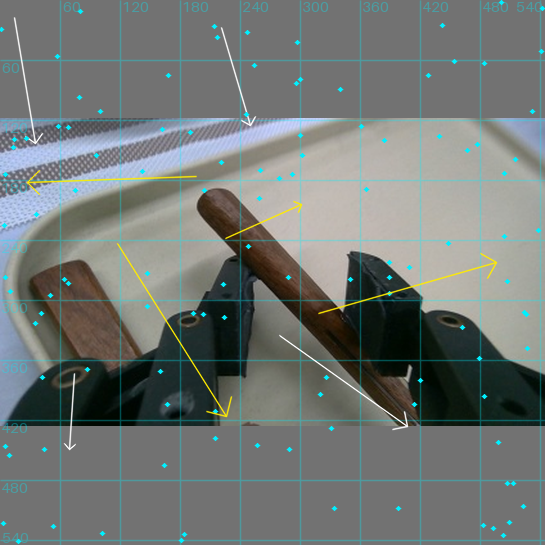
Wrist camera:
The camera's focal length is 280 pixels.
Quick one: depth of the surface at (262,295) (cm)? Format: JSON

{"answer_cm": 11.9}

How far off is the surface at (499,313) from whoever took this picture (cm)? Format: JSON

{"answer_cm": 16.0}

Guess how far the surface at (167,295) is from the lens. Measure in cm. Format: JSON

{"answer_cm": 10.7}

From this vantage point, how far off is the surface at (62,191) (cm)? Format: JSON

{"answer_cm": 11.6}

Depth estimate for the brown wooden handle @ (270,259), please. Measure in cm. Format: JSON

{"answer_cm": 8.8}

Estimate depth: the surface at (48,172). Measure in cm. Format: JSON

{"answer_cm": 11.8}

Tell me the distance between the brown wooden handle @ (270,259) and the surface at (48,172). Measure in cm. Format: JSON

{"answer_cm": 10.7}

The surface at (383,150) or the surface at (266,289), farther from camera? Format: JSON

{"answer": "surface at (383,150)"}

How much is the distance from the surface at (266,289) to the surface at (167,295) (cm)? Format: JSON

{"answer_cm": 4.0}

